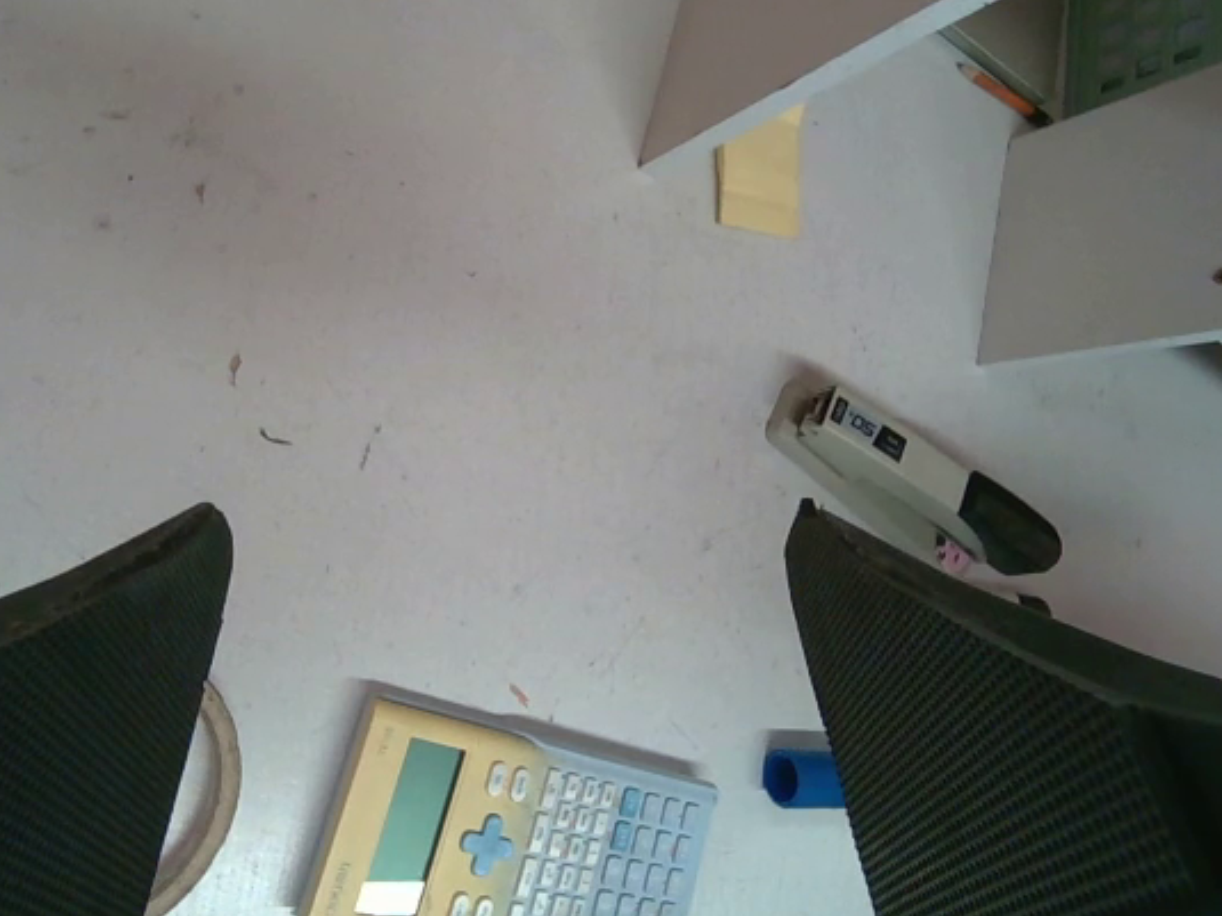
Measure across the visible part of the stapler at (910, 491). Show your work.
Physical size ≈ 15.1 cm
Endpoints: (778, 406), (1037, 573)
Size in pixels = √((1037 − 778)² + (573 − 406)²) = 308 px
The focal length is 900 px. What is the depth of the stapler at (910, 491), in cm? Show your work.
Distance = focal length × physical size / size in pixels = 900 × 15.1 / 308 = 44.1 cm
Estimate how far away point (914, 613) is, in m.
0.10
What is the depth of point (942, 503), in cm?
41.0
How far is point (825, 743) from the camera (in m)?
0.43
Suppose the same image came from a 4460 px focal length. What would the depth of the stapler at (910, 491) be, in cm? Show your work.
Distance = focal length × physical size / size in pixels = 4460 × 15.1 / 308 = 218.7 cm
